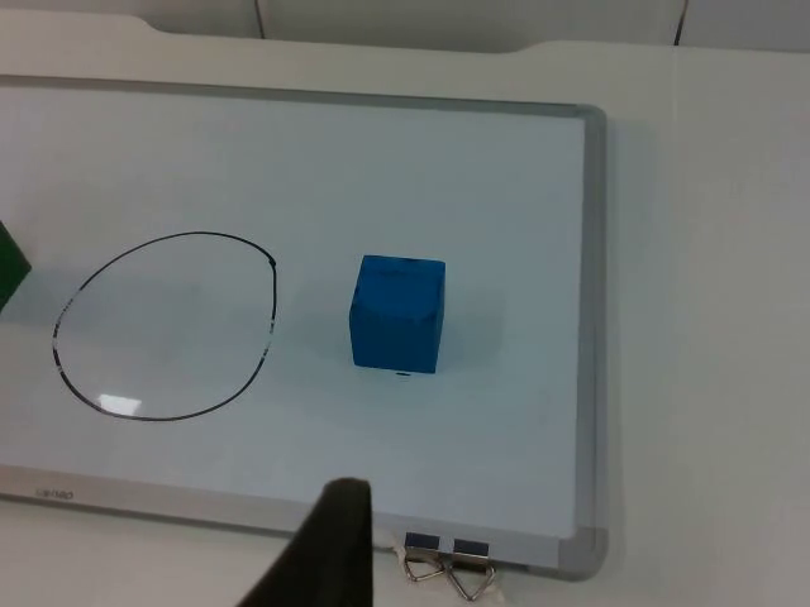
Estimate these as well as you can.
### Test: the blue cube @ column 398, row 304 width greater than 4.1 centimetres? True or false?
True

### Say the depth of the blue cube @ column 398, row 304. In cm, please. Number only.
43.9

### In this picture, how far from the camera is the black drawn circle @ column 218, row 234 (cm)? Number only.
55.9

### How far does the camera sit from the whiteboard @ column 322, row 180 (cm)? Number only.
59.2

